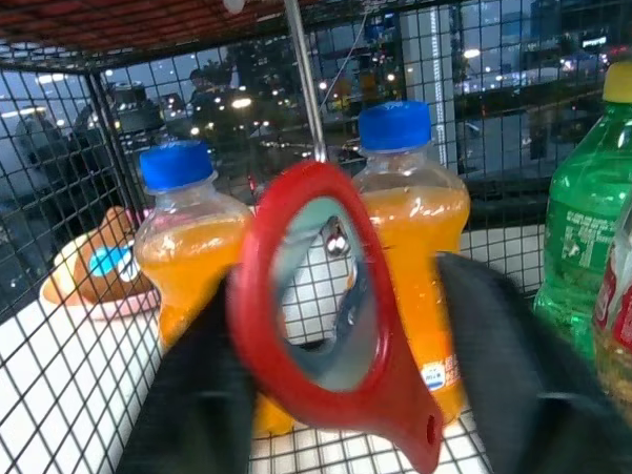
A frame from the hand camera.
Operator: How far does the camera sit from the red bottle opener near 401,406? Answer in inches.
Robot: 4.3
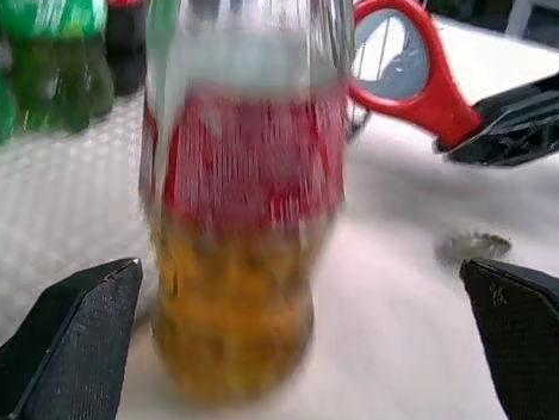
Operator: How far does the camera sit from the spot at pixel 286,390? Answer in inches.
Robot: 6.3
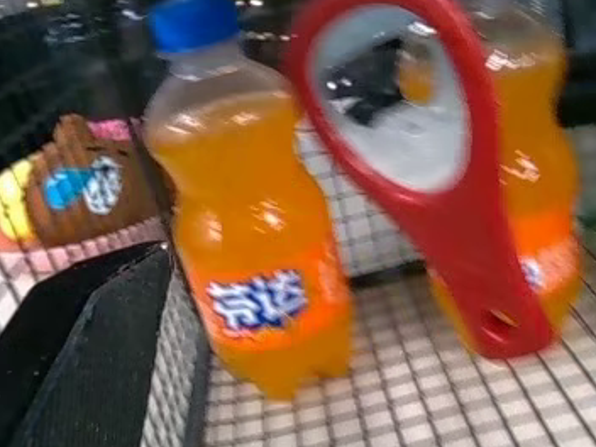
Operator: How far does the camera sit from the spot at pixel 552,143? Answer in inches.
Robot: 9.6
